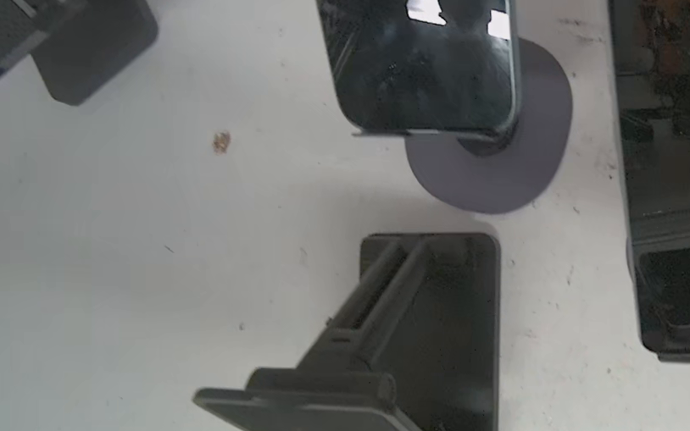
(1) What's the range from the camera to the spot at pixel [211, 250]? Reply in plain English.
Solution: The estimated depth of the spot at pixel [211, 250] from the camera is 34.7 cm.
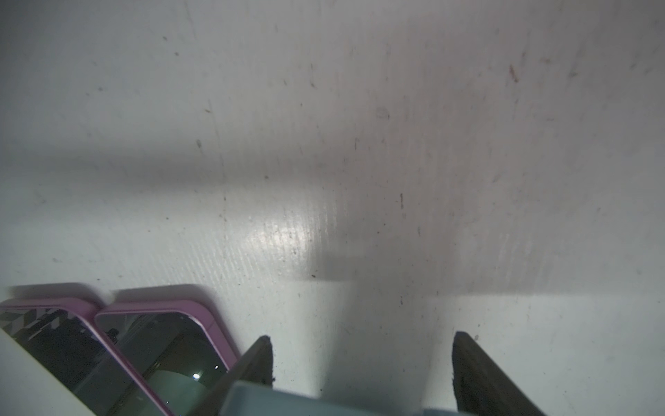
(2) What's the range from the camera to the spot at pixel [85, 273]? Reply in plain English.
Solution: The estimated depth of the spot at pixel [85, 273] from the camera is 12.7 cm.
